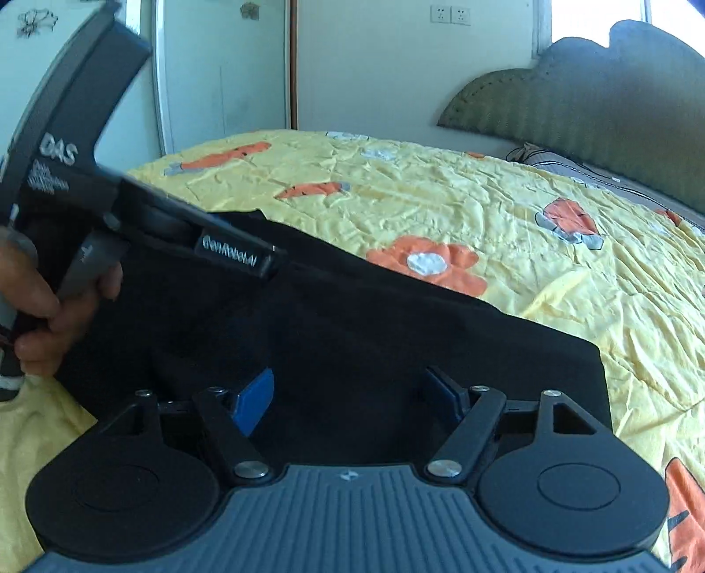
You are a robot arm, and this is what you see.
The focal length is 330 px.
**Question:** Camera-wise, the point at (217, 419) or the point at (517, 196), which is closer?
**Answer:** point at (217, 419)

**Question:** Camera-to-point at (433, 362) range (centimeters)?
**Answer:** 16.4

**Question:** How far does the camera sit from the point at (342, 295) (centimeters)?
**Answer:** 20.1

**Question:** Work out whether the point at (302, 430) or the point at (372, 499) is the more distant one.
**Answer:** point at (302, 430)

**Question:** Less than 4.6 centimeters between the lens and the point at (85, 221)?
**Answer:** Nope

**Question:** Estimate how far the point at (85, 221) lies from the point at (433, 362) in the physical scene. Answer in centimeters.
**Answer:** 17.4

